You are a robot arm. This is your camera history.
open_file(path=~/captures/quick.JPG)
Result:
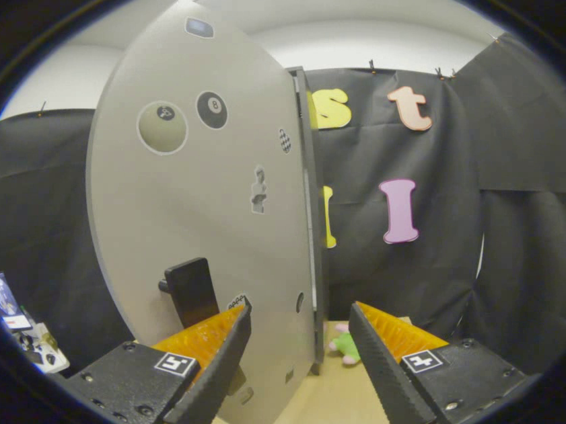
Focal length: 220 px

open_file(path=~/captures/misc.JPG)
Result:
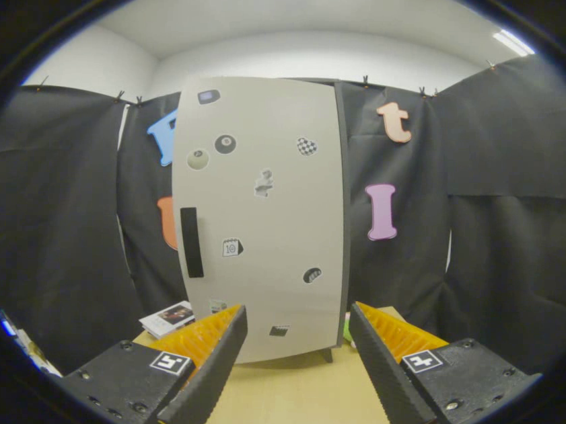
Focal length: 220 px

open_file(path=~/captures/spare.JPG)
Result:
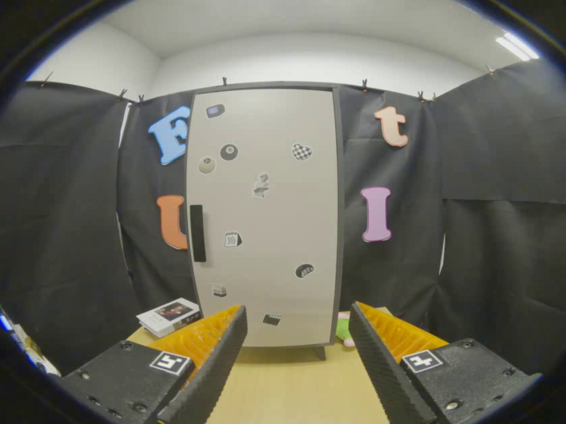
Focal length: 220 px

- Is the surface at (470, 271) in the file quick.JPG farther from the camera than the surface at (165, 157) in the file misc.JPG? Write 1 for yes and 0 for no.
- 0
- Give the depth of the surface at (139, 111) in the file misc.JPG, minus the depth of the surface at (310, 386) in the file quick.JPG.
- 60.4 centimetres
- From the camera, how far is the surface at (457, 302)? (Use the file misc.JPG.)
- ~83.3 centimetres
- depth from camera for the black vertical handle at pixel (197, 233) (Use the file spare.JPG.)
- ~44.8 centimetres
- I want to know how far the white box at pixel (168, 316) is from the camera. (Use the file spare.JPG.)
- ~66.5 centimetres
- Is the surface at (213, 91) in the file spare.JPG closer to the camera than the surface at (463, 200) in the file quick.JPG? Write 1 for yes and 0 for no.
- 1
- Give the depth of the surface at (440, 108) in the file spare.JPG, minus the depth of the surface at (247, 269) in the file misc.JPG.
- 50.8 centimetres
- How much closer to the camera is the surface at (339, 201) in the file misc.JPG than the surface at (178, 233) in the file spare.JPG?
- 62.2 centimetres
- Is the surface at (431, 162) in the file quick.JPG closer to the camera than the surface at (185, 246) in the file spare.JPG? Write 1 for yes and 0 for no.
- 1
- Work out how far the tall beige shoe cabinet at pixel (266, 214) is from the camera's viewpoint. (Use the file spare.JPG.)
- ~45.3 centimetres
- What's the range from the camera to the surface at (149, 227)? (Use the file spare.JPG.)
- ~105.0 centimetres
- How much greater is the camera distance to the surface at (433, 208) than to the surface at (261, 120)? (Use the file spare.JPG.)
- ~57.5 centimetres
